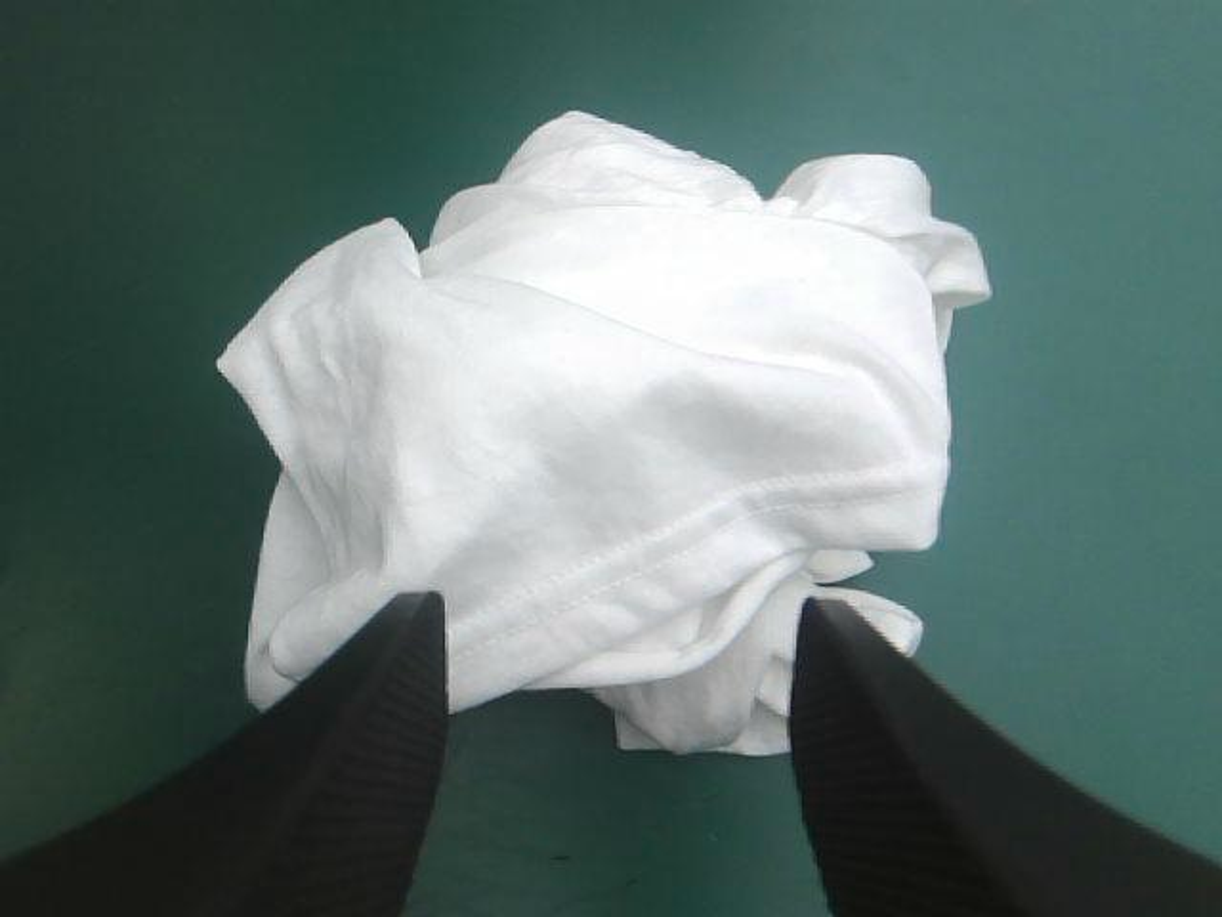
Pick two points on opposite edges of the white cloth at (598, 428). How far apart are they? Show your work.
Real size ≈ 16.8 cm
Edge pixels: (236, 388), (948, 467)
Size in the image = sqrt((948 - 236)^2 + (467 - 388)^2) = 716 px
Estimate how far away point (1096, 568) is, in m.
0.278
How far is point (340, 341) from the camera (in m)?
0.213
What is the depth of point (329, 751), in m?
0.081
